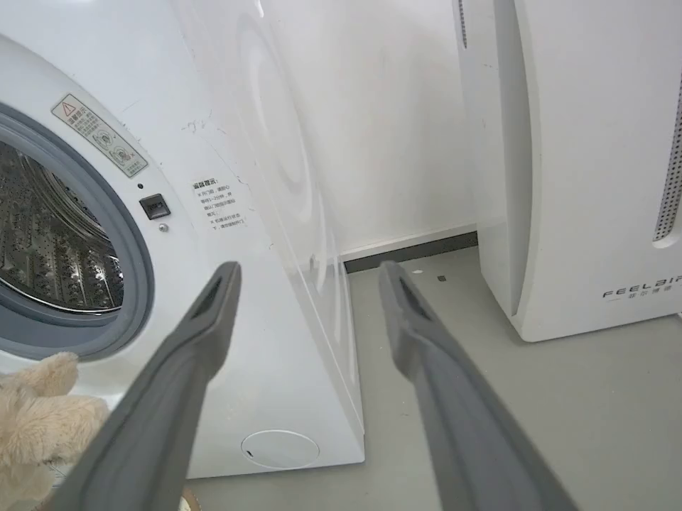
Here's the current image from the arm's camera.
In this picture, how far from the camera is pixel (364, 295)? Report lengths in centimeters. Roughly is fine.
Depth: 89 cm.
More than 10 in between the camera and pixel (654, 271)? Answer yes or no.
yes
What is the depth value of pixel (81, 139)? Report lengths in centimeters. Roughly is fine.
It's roughly 28 cm from the lens.
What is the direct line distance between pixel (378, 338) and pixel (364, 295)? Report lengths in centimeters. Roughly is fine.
Around 16 cm.
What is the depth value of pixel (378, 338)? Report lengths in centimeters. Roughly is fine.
I'd say 76 cm.
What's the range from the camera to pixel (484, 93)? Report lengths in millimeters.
Maybe 493 mm.
